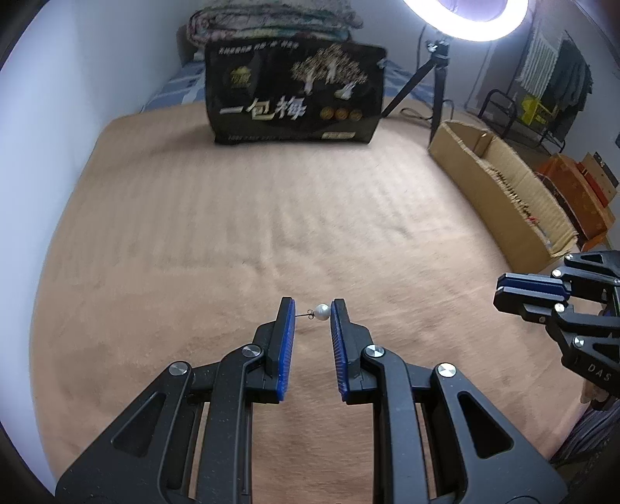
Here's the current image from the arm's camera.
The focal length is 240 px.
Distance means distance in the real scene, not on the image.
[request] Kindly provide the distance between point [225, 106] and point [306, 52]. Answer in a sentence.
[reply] It's about 124 mm.
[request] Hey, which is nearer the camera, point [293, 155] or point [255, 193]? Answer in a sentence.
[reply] Point [255, 193] is closer to the camera.
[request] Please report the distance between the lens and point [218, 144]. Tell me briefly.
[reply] Depth: 298 mm.
